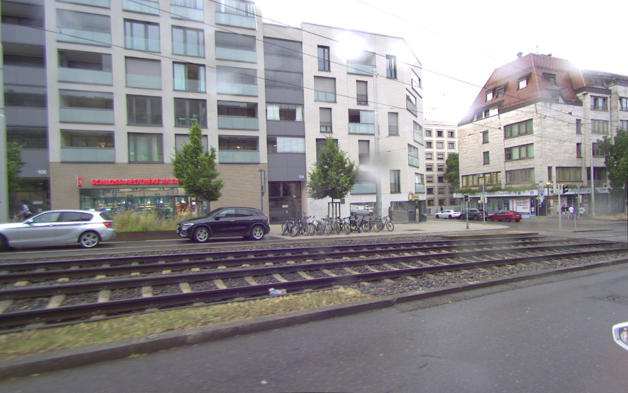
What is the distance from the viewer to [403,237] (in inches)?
601

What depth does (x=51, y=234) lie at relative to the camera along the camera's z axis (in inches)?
468

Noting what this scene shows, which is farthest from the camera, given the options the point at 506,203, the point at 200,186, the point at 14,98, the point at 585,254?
the point at 506,203

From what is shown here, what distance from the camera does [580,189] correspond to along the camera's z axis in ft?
142

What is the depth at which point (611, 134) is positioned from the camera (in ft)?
139

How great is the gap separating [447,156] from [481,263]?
74633mm

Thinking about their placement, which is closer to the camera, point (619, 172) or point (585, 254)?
point (585, 254)

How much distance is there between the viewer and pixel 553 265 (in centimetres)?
757

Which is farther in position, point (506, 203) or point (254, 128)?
point (506, 203)

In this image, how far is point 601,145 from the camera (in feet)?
138

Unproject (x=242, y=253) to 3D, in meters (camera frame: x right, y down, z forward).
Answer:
(-2.34, 1.66, 10.27)

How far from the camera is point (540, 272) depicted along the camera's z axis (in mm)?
6987

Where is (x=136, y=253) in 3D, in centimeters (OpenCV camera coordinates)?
(-523, 151, 934)

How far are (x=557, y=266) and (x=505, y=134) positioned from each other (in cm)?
4606

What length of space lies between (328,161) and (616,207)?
49431mm

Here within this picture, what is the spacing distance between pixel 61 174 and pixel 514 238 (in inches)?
1187

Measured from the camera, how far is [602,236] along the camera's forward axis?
680 inches

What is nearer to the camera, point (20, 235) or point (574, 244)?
point (20, 235)

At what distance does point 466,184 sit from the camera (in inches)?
2109

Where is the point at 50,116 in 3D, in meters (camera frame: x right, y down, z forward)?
(-19.44, -5.80, 23.50)

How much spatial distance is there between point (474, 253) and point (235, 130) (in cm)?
2223

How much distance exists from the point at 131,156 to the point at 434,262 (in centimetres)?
2468

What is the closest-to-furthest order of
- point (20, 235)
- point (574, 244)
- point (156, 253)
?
point (156, 253)
point (20, 235)
point (574, 244)
